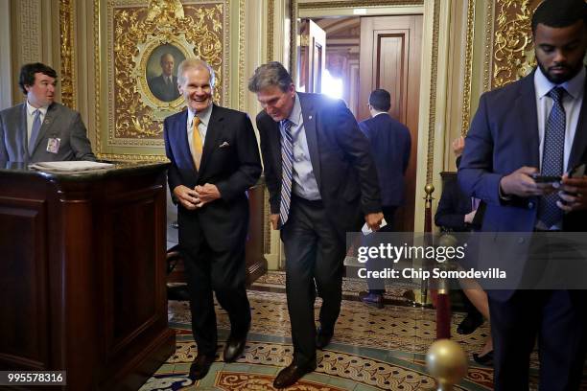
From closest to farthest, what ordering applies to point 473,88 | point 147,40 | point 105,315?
point 105,315 → point 473,88 → point 147,40

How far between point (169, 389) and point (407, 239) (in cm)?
361

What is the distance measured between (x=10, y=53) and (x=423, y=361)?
187 inches

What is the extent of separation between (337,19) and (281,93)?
7.08 meters

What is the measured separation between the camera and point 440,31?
15.6 ft

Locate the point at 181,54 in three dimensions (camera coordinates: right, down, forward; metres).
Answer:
(-1.19, -1.50, 5.51)

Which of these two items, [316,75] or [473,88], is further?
[316,75]

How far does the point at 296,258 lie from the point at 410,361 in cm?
99

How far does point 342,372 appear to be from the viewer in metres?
2.99

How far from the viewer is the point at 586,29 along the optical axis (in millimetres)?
1604

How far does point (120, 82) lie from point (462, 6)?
364cm

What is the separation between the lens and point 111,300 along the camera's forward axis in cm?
253

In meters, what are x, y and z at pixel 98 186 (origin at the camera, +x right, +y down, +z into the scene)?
(-0.89, -0.04, 2.37)

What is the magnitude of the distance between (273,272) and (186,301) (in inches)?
48.6

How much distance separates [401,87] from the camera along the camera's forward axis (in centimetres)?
649

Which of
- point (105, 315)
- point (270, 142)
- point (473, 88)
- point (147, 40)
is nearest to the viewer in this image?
point (105, 315)

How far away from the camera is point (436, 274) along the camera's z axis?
1.37m

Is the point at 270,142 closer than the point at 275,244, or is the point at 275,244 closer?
the point at 270,142

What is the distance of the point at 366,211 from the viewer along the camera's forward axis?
286cm

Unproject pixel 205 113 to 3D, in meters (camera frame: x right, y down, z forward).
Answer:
(-0.49, -0.46, 2.90)

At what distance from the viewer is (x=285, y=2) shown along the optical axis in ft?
16.8

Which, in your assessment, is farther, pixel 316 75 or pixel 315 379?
pixel 316 75

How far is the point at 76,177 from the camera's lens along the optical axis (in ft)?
7.23
